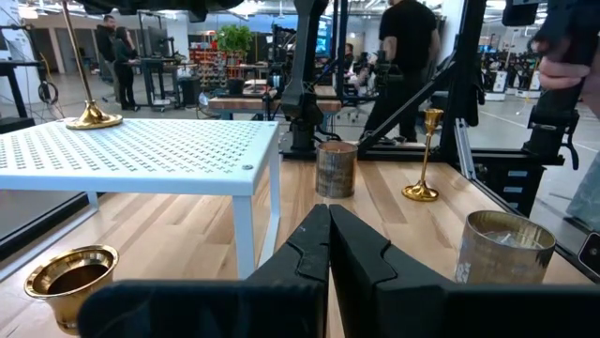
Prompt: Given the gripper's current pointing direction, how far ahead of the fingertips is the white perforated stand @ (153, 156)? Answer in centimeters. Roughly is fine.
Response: 19

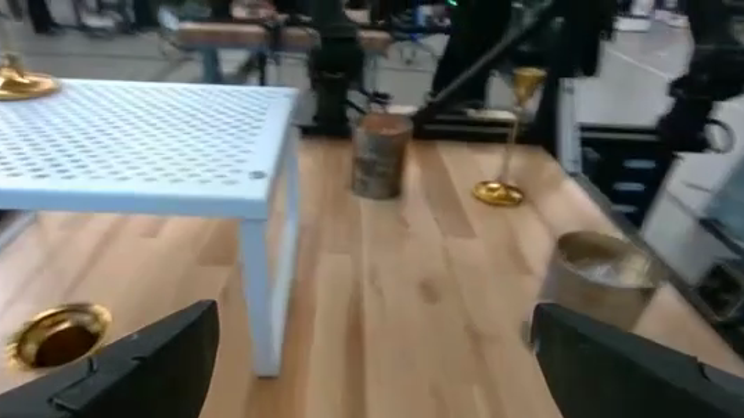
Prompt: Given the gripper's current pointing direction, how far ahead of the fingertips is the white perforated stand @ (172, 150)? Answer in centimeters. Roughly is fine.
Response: 20

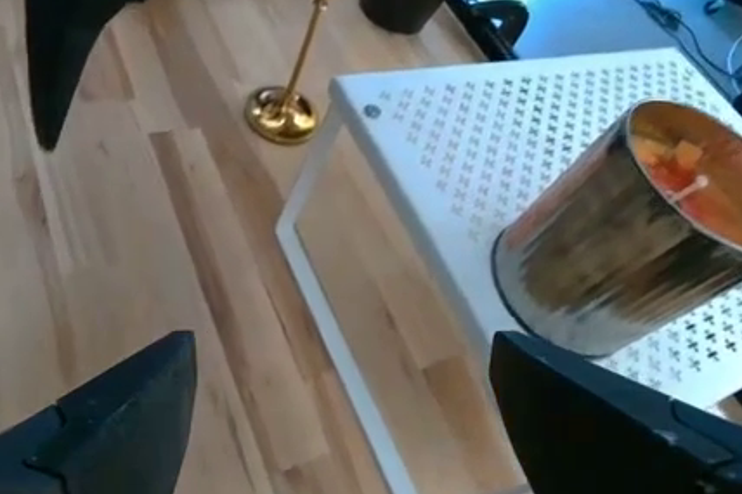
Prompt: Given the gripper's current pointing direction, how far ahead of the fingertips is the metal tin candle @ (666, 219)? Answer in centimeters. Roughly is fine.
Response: 9

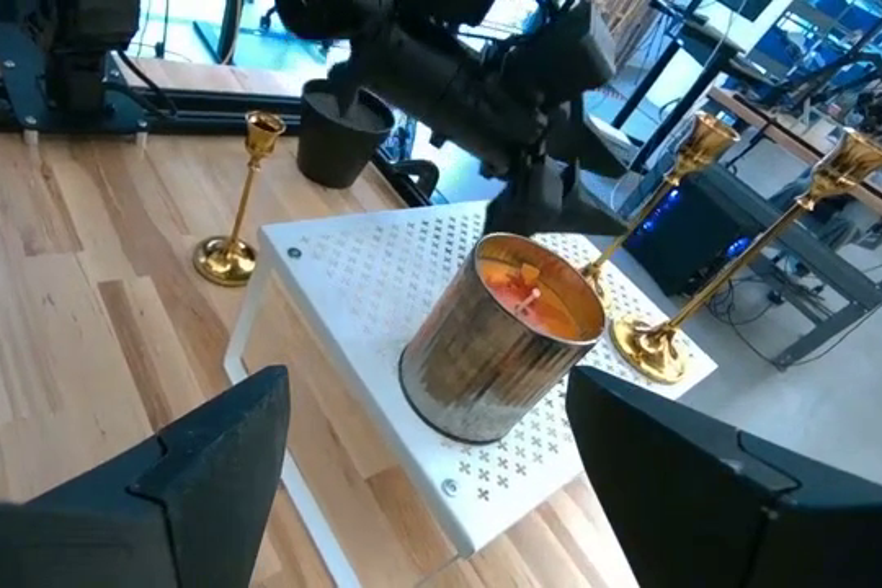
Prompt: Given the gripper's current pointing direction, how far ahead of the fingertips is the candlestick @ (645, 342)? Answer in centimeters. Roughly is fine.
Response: 28

